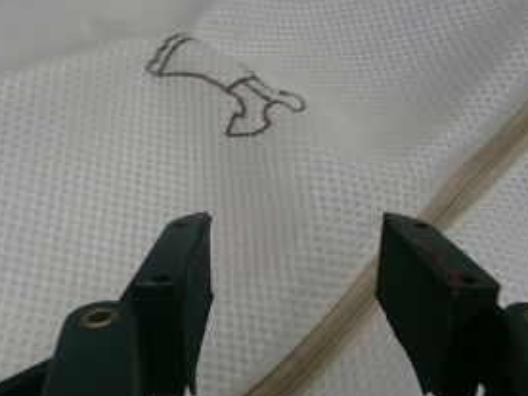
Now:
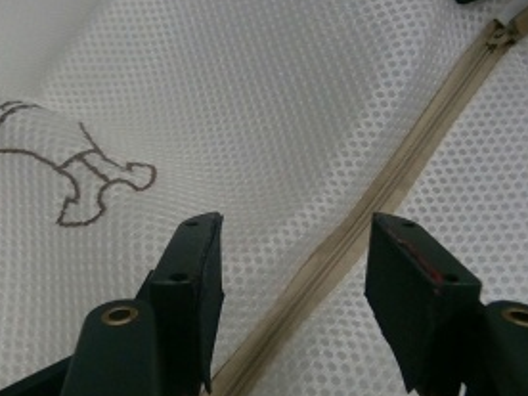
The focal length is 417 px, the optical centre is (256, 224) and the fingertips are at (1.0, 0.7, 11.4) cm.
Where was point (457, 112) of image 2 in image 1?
out of view
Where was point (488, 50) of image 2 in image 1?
out of view
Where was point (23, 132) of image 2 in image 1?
[194, 59]
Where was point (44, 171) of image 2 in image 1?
[214, 91]
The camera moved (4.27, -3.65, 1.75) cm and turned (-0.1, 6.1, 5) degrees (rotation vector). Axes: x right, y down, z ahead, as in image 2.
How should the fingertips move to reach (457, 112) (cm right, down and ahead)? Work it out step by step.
Same point in image 1: out of view, so can't triangulate
Depth ~ 18.0 cm
Right of the camera = (x - centre x) * depth / focal length = (457 - 256) * 18.0 / 417 = 8.7 cm
Down from the camera = (y - centre y) * depth / focal length = (112 - 224) * 18.0 / 417 = -4.8 cm
Offset = (right, down, depth) - fingertips = (8.7, -4.8, 18.0) - (1.0, 0.7, 11.4) = (7.7, -5.5, 6.6) cm
Would closing now pinch that exact spot? no
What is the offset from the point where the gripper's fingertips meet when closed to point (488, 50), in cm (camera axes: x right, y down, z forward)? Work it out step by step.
Same point in image 1: out of view, so can't triangulate
Depth ~ 18.3 cm
Right of the camera = (x - centre x) * depth / focal length = (488 - 256) * 18.3 / 417 = 10.2 cm
Down from the camera = (y - centre y) * depth / focal length = (50 - 224) * 18.3 / 417 = -7.6 cm
Offset = (right, down, depth) - fingertips = (10.2, -7.6, 18.3) - (1.0, 0.7, 11.4) = (9.2, -8.3, 6.9) cm
Would closing now pinch that exact spot? no
